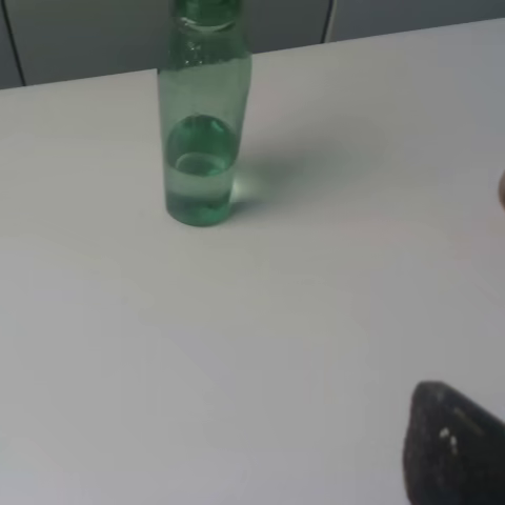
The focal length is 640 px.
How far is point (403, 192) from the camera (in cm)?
56.3
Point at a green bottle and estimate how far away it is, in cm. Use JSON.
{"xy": [204, 79], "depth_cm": 42.9}
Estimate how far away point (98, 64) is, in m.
0.825
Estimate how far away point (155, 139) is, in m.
0.605
